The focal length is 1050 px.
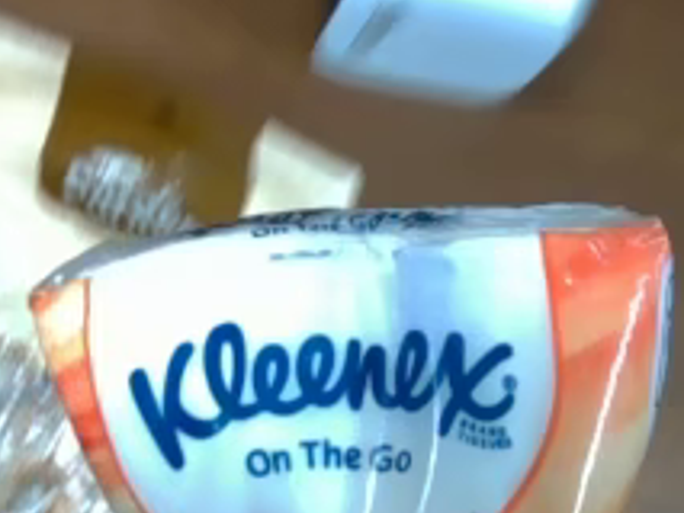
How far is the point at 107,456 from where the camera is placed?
7.5cm

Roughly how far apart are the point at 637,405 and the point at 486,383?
1.1 centimetres

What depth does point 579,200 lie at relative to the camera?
0.434 meters

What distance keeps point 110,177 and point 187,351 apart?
0.266 m

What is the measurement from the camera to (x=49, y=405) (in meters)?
0.313

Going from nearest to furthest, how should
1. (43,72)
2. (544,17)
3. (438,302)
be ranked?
1. (438,302)
2. (43,72)
3. (544,17)

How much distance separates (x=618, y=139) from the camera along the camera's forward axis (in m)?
0.449

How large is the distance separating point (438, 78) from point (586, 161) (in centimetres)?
7.7

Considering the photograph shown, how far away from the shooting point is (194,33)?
386mm

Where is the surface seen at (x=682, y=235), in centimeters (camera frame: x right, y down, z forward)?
(14.9, -0.9, 45.1)

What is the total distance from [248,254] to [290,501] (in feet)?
0.057

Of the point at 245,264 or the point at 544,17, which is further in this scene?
the point at 544,17

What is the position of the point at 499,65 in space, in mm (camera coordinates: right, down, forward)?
(60, -72, 400)

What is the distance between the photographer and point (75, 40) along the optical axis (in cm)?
36.8

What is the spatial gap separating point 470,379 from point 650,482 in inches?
14.73

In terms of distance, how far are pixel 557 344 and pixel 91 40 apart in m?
0.326

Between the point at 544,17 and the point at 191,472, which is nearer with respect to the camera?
the point at 191,472

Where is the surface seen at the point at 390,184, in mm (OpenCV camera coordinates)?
(19, -27, 401)

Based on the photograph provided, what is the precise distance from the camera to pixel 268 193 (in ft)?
1.211

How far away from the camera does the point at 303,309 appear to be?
0.072 metres

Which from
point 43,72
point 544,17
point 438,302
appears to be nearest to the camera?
point 438,302

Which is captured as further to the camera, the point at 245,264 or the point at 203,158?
the point at 203,158

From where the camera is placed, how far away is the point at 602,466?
7.0cm
